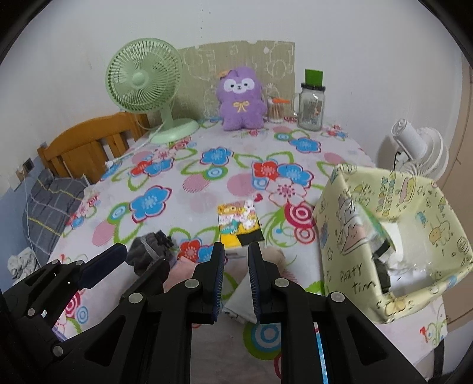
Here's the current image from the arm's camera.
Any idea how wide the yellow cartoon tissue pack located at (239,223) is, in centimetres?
5.1 centimetres

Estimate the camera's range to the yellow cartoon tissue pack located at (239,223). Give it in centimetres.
23.0 centimetres

